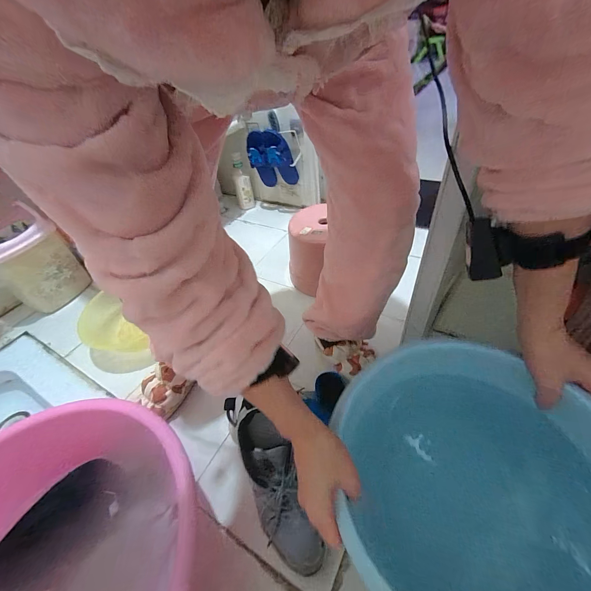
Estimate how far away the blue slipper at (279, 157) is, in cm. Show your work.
Edges: (270, 129), (289, 184)
Real span across the line of sight ≈ 23.8 cm
Span in the image = √((289 − 270)² + (184 − 129)²) = 58 px
Focal length ≈ 280 px
Depth = focal length × real span ÷ span in the image = 280 × 23.8 ÷ 58 = 114.9 cm
